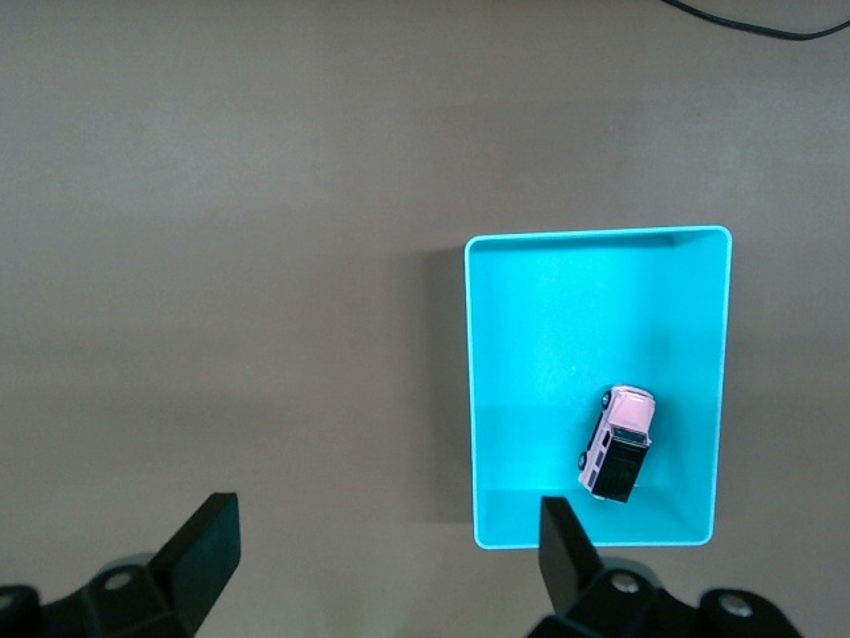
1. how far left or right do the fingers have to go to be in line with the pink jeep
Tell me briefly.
From here, 8.5 inches right.
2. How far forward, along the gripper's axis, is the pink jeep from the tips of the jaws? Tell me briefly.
Around 14.5 inches forward.
